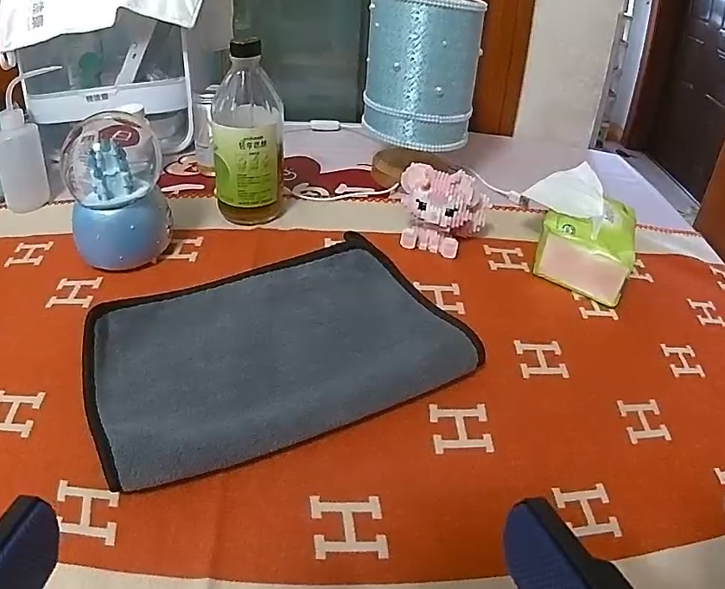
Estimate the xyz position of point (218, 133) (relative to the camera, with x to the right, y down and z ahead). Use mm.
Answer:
(-139, -164, 501)

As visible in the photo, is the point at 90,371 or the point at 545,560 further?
the point at 90,371

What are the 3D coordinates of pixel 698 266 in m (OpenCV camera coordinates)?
(0.463, -0.050, 0.622)

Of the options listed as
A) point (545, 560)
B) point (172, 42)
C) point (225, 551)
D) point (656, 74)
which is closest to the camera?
point (545, 560)

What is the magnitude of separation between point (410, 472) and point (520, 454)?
88 mm

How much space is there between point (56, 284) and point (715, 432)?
0.654m

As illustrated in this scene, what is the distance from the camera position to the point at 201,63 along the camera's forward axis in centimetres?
66.3

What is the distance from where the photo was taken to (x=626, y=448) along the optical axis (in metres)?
0.385

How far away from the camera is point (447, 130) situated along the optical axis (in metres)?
0.600

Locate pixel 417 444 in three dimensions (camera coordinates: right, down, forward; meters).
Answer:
(0.041, 0.106, 0.370)

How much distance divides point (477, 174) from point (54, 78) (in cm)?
60.6

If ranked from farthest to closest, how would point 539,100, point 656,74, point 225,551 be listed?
point 656,74, point 539,100, point 225,551

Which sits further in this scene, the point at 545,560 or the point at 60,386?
the point at 60,386

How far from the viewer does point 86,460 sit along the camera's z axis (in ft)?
1.058

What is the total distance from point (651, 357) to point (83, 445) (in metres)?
0.511

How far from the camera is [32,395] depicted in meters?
0.360

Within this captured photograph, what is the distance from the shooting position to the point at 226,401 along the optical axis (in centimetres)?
36.4

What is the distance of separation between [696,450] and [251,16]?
0.815 meters

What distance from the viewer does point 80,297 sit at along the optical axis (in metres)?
0.453

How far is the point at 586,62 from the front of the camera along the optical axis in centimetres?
80.0

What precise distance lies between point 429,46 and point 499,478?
0.437m

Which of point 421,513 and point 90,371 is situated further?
point 90,371

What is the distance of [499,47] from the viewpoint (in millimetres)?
782
